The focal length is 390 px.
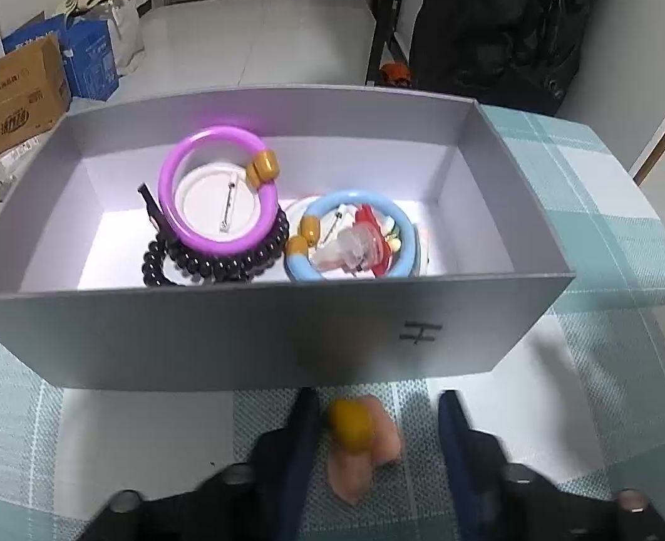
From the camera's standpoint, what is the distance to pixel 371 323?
98mm

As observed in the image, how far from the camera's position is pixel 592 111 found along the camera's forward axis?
36.1 centimetres

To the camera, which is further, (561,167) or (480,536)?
(561,167)

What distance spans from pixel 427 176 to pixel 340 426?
0.124 m

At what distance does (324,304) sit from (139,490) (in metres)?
0.093

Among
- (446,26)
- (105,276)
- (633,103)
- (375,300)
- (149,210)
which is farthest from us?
(446,26)

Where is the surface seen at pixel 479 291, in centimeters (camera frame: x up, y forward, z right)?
(-0.5, 9.1, 3.6)

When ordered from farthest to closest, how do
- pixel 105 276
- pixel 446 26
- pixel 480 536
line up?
pixel 446 26 → pixel 105 276 → pixel 480 536

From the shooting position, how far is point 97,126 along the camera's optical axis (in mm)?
138

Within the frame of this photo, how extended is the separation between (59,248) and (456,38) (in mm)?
451

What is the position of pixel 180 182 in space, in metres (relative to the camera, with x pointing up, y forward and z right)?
(0.041, 0.167, -0.071)

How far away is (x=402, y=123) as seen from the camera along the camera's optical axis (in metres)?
0.155

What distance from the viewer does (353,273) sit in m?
0.157

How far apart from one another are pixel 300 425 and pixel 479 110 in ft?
0.448

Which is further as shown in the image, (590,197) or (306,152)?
(590,197)

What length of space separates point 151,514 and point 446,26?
523 millimetres

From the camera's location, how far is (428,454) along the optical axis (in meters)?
0.118

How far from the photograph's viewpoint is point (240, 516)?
67 millimetres

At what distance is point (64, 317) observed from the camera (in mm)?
83

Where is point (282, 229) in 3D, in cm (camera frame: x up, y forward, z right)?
(1.7, 15.8, -2.1)

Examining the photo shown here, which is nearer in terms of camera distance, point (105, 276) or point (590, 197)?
point (105, 276)

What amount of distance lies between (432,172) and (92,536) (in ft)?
0.608

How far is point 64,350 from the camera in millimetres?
98
